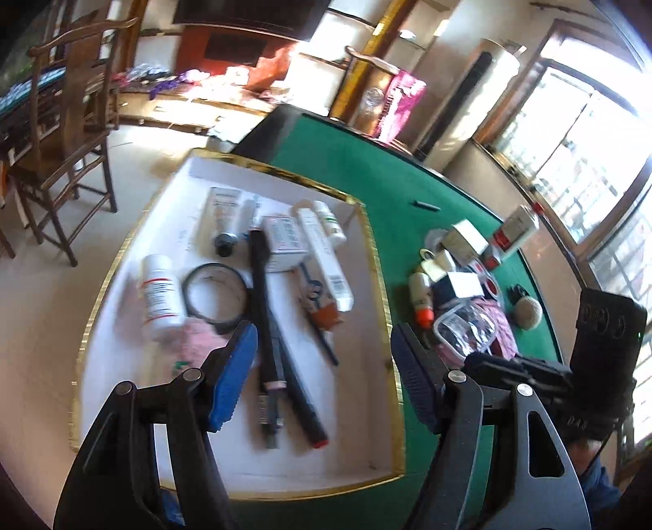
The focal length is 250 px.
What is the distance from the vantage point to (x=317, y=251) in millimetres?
249

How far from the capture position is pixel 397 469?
0.137 m

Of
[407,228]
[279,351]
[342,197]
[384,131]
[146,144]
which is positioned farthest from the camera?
[146,144]

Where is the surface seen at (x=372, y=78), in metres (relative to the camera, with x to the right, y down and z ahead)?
(0.231, -0.870, 0.913)

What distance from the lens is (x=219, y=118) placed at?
1542 mm

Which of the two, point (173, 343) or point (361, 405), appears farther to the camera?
point (361, 405)

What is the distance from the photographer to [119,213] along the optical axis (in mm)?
984

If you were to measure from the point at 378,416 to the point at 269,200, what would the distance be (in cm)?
26.9

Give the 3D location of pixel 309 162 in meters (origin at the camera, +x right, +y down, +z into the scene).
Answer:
(-0.024, -0.188, 0.427)

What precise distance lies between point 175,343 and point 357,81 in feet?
6.787

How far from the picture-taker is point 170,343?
14.0cm

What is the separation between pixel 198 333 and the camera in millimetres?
147

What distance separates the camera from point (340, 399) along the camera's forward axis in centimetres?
19.6

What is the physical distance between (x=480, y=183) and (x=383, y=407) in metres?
2.012

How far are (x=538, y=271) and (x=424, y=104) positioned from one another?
5.156ft

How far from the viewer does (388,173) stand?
1.769ft

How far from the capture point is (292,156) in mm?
418

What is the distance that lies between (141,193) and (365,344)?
1.472 metres

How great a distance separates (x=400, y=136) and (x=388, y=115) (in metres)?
1.057

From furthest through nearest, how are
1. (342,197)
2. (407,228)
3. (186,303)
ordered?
1. (407,228)
2. (342,197)
3. (186,303)

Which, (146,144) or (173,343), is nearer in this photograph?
(173,343)

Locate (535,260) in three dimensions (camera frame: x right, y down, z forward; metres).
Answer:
(1.318, -0.037, 1.142)

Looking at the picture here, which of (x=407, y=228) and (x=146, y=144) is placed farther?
(x=146, y=144)
